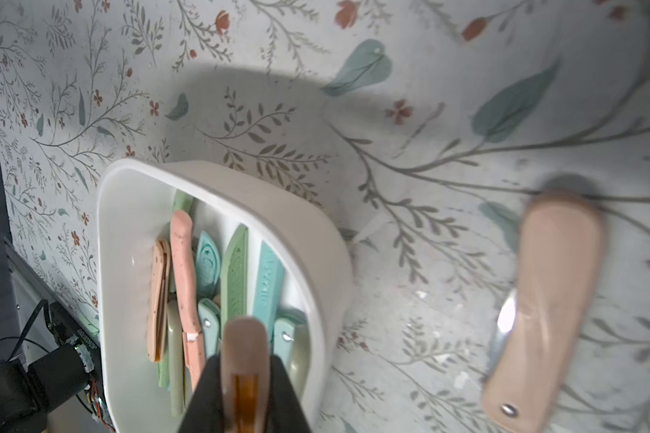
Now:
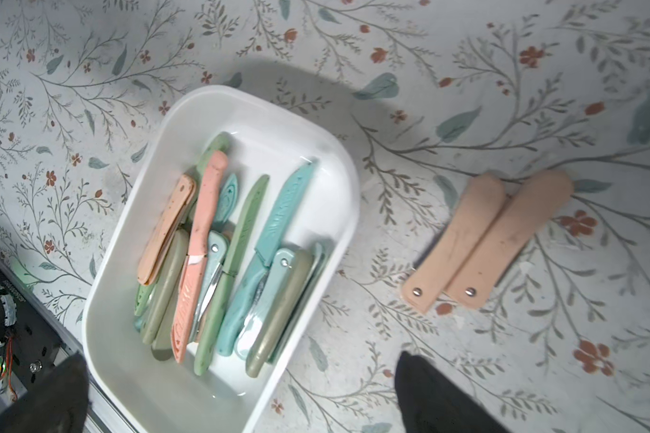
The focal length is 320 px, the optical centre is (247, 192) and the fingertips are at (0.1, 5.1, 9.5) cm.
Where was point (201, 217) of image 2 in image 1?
[182, 292]
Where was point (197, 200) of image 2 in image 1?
[173, 272]
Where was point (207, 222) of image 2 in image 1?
[189, 296]
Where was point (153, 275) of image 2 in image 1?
[159, 351]
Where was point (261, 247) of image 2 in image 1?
[258, 315]
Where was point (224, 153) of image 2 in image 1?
[186, 213]
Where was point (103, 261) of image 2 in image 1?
[103, 346]
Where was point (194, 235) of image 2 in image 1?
[181, 312]
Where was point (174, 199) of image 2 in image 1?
[154, 271]
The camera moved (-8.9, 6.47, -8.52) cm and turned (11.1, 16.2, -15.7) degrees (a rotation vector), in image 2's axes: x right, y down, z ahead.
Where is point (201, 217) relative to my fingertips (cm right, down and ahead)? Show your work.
Same point in image 1: (182, 292)
Lens distortion: small
Without the rotation = (182, 292) rotated by (-11.1, -16.2, 15.7) degrees = (28, 342)
Parallax in x = 28 - 201 = -173 px
Pixels from centre = 28 - 247 = -219 px
Depth = (focal length × move right - pixels from centre × move ahead) / parallax = (320 × (-8.9) - (-219) × (-8.52)) / (-173) = (-2848 - 1865.88) / (-173) = -4713.88 / (-173) = 27.2 cm
Right of the camera = (x - centre x) × depth / focal length = (201 - 247) × 27.2 / 320 = -3.9 cm
Down from the camera = (y - centre y) × depth / focal length = (217 - 192) × 27.2 / 320 = 2.1 cm
Offset = (right, down, depth) - fingertips = (-3.9, 2.1, 27.2) - (0.1, 5.1, 9.5) = (-4.0, -3.0, 17.7) cm
Between the fingers? no
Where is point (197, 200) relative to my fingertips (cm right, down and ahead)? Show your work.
Same point in image 1: (173, 272)
Lens distortion: small
Without the rotation = (173, 272) rotated by (-11.1, -16.2, 15.7) degrees = (26, 315)
Parallax in x = 26 - 197 = -171 px
Pixels from centre = 26 - 247 = -221 px
Depth = (focal length × move right - pixels from centre × move ahead) / parallax = (320 × (-8.9) - (-221) × (-8.52)) / (-171) = (-2848 - 1882.92) / (-171) = -4730.92 / (-171) = 27.7 cm
Right of the camera = (x - centre x) × depth / focal length = (197 - 247) × 27.7 / 320 = -4.3 cm
Down from the camera = (y - centre y) × depth / focal length = (200 - 192) × 27.7 / 320 = 0.7 cm
Offset = (right, down, depth) - fingertips = (-4.3, 0.7, 27.7) - (0.1, 5.1, 9.5) = (-4.4, -4.4, 18.2) cm
Between the fingers? no
